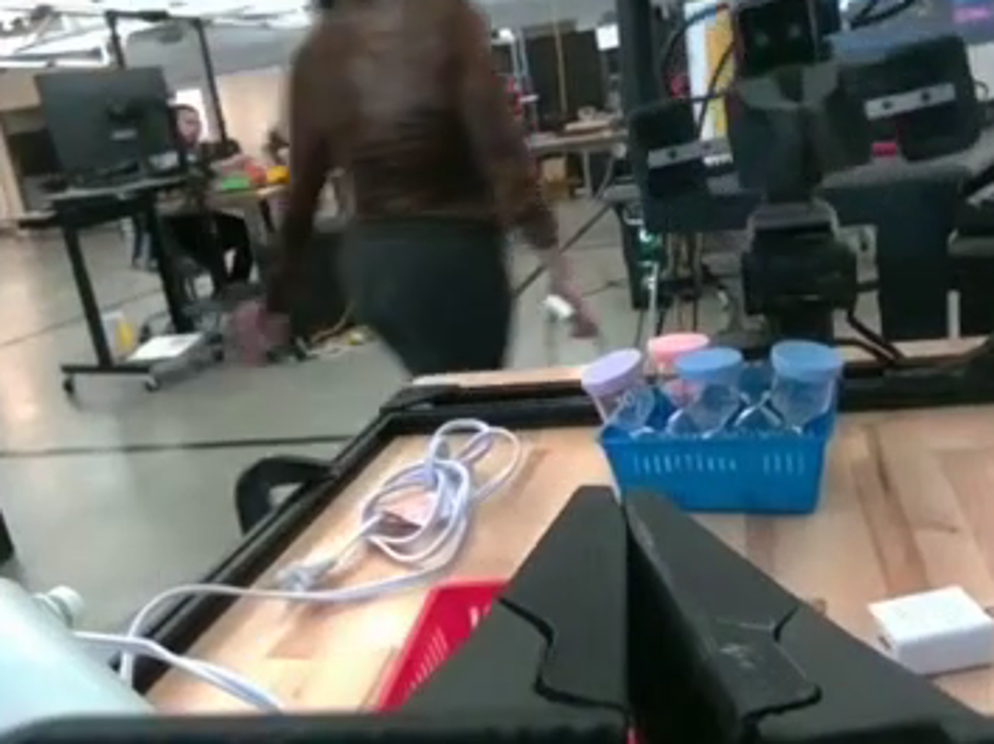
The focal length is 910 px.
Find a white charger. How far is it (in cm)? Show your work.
Location: (939, 627)
Endpoints: (929, 594), (944, 671)
Size in pixels = sqrt((944 - 929)^2 + (671 - 594)^2) = 78 px
Real size: about 3.6 cm
Depth = focal length * real size / size in pixels = 910 * 3.6 / 78 = 42.0 cm
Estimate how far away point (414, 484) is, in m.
0.676
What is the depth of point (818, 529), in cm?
56.4
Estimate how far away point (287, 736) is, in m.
0.036
